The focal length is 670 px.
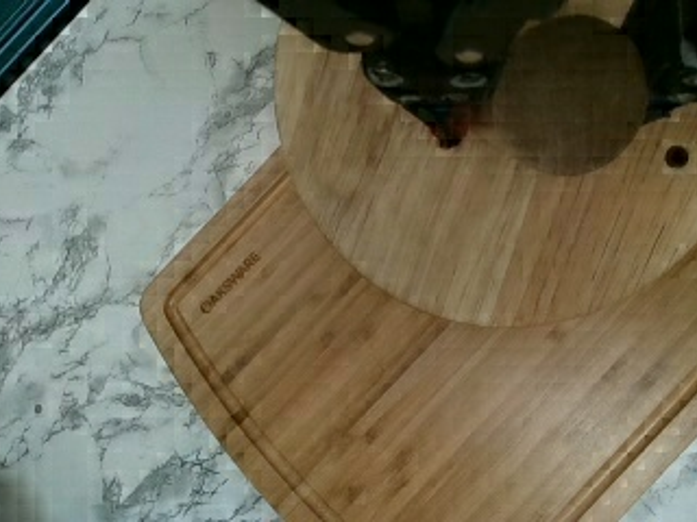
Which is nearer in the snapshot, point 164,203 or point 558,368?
point 558,368

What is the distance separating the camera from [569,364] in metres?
0.373

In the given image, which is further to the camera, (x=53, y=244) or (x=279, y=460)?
(x=53, y=244)

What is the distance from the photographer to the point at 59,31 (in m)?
0.530

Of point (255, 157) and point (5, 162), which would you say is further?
point (5, 162)

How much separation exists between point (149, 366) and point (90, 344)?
4.7 cm

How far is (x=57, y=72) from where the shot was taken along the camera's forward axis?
524mm

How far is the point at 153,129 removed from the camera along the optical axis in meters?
0.491

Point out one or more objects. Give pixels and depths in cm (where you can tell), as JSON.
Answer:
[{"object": "lid", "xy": [497, 238]}, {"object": "light-brown grooved board", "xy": [421, 425], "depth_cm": 38.6}, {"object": "knob", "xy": [569, 96]}]

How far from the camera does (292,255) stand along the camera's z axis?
0.426 m

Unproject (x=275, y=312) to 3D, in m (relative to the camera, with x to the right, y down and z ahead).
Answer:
(-0.045, 0.032, 0.422)

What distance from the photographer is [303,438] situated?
1.323ft

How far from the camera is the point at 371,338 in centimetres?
40.3

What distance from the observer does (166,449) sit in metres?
0.441

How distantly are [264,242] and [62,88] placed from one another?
0.709 ft

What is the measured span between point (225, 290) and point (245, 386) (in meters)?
0.062

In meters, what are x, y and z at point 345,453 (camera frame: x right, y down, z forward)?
(-0.002, 0.112, 0.395)
